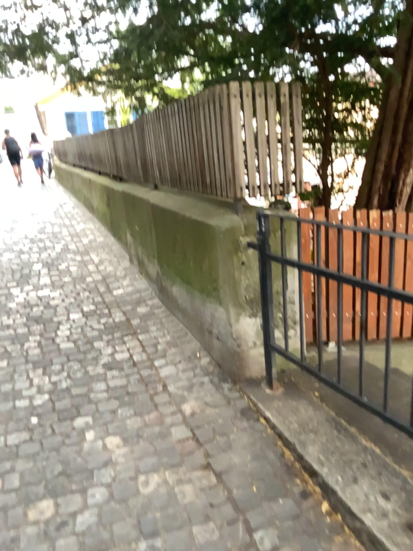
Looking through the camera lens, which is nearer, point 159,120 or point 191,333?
point 191,333

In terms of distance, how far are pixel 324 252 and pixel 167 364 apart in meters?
1.19

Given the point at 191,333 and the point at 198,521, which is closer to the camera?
the point at 198,521

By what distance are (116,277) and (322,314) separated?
266cm

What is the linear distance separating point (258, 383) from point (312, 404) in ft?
1.18

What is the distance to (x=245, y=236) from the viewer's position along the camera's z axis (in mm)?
2453

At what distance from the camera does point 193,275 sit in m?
2.90

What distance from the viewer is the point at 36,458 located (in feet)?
6.78

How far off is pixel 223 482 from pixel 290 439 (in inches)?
14.5

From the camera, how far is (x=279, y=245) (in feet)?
7.87

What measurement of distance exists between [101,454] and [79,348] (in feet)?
3.70

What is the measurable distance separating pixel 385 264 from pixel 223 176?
43.2 inches

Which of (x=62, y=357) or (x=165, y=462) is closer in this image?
(x=165, y=462)

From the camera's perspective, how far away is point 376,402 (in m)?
2.16

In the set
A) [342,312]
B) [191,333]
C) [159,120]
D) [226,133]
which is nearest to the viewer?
[226,133]

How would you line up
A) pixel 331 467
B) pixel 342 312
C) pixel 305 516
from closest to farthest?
pixel 305 516 < pixel 331 467 < pixel 342 312

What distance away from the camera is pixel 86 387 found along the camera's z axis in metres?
2.63

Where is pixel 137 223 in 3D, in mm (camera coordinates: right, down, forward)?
(-659, -473, 4309)

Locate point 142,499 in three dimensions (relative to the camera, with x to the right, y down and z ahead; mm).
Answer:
(-262, 902, 1824)

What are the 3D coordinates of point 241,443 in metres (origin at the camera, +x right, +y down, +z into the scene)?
(0.16, 0.79, 2.12)

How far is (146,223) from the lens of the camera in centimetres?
392

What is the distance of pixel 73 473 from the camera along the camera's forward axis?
197 centimetres

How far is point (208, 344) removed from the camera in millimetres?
2895
